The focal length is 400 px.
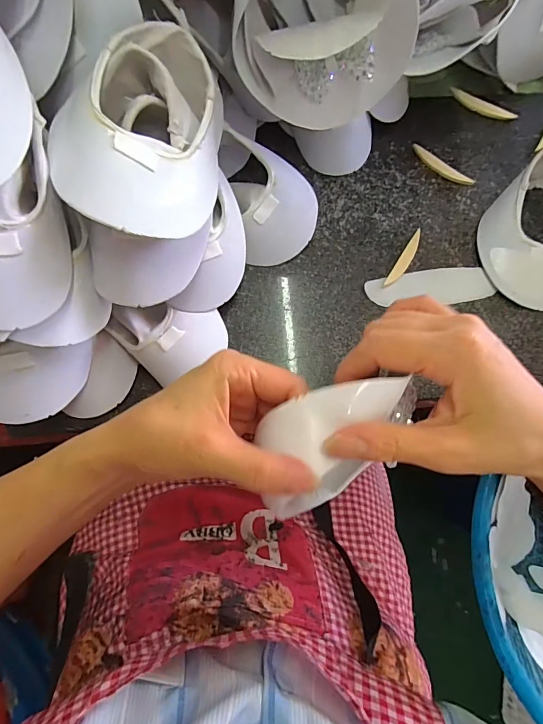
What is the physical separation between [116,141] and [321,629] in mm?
383

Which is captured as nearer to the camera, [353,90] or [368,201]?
[353,90]

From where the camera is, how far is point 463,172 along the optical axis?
1.412 feet

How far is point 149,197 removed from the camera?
247mm

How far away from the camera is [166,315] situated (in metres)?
0.337

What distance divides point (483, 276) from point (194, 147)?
0.977 ft

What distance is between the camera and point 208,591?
33.2 centimetres

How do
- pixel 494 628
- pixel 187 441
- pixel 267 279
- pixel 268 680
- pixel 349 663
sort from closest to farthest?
1. pixel 187 441
2. pixel 268 680
3. pixel 349 663
4. pixel 267 279
5. pixel 494 628

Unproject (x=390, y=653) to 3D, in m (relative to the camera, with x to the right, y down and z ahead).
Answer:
(0.098, 0.240, 0.333)

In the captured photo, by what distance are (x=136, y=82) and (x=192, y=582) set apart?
38.1cm

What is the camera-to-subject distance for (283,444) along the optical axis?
0.214m

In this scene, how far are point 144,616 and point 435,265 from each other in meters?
0.409

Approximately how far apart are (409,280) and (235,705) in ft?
1.155

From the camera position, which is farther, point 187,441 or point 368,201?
point 368,201

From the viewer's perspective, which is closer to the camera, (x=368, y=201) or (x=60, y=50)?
(x=60, y=50)

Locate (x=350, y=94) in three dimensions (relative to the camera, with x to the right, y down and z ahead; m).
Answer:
(0.062, -0.210, 0.316)

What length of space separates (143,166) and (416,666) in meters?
0.459

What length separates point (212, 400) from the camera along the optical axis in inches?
8.43

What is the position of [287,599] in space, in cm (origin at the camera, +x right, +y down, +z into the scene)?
(1.4, 20.1, 34.2)

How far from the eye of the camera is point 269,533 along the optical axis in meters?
0.402

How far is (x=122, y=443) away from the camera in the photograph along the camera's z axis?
0.683 feet

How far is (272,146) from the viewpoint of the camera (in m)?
0.424

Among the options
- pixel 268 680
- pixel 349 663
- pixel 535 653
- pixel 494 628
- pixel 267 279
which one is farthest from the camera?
pixel 535 653
